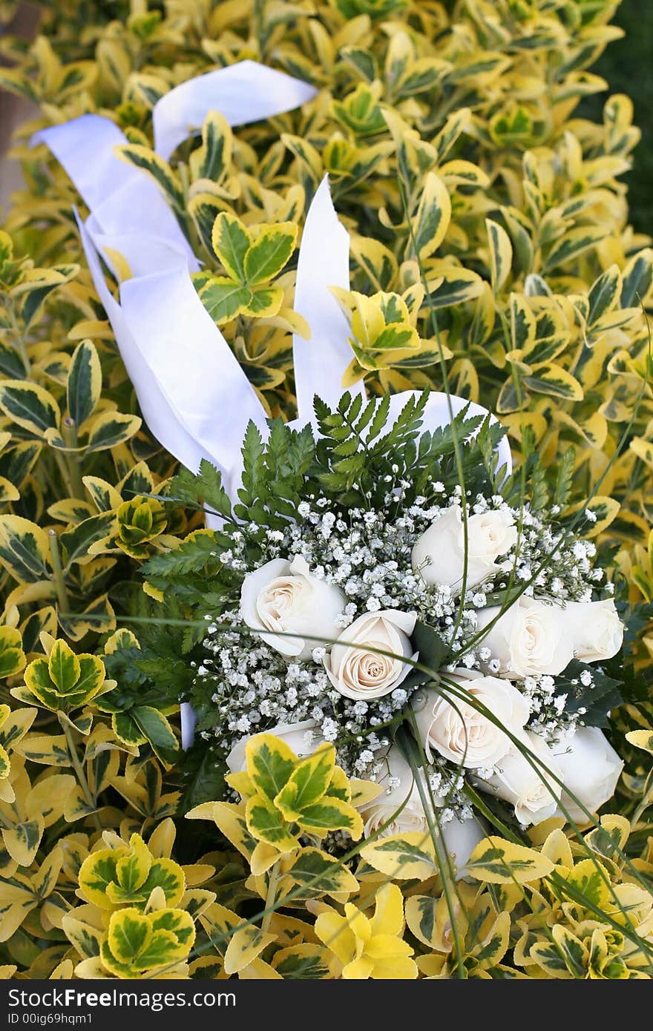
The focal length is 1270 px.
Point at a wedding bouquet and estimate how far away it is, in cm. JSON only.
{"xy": [401, 616], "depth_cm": 64.2}
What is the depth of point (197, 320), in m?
0.74
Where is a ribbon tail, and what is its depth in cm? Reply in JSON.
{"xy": [322, 308], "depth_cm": 75.4}
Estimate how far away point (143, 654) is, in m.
0.69
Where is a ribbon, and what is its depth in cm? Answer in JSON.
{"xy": [169, 298], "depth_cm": 75.6}
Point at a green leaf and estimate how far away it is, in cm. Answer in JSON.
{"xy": [431, 216], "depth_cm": 81.2}
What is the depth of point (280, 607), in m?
0.64
